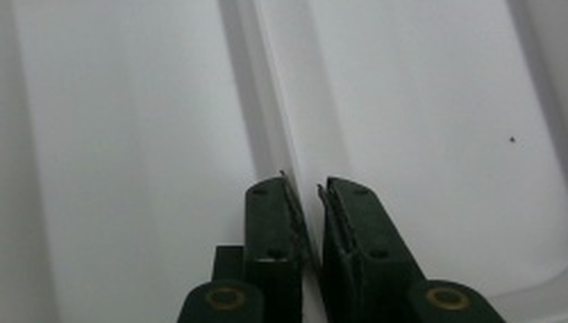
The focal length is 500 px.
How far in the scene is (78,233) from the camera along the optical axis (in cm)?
18.1

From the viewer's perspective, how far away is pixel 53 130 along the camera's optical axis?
0.619 feet

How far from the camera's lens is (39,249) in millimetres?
179

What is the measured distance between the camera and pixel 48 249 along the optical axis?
180mm

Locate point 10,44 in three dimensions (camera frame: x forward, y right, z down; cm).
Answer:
(19.4, -10.9, -4.7)

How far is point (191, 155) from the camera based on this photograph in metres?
0.188

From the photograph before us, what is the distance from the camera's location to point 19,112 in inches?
7.47

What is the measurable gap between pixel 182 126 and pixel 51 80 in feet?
0.184

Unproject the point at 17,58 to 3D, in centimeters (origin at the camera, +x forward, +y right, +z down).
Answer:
(19.4, -10.6, -4.1)

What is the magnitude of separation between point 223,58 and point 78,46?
0.192ft

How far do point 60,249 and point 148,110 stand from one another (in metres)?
0.062

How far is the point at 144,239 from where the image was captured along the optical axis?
0.182 m

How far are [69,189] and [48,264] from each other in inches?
1.14

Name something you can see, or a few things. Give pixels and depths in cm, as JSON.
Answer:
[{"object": "tray", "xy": [67, 144], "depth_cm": 18.8}]

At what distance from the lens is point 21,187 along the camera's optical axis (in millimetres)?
184
